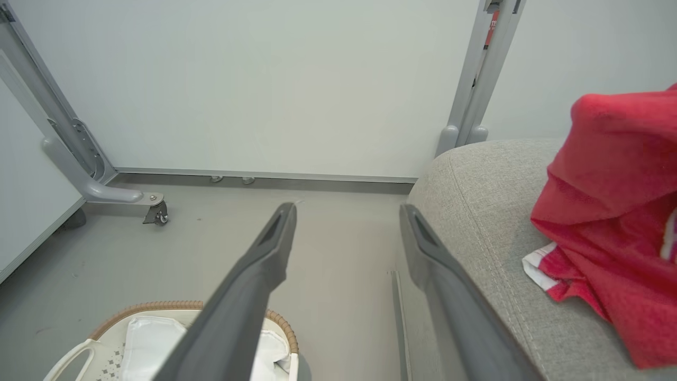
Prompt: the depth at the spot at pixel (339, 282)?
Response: 55.9 cm

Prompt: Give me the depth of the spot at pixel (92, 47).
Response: 53.4 cm

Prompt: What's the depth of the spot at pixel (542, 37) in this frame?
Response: 47.1 cm

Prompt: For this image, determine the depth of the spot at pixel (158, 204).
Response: 66.1 cm

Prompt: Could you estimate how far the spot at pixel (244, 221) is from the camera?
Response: 69.7 cm

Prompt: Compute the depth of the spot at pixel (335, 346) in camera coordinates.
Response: 46.3 cm

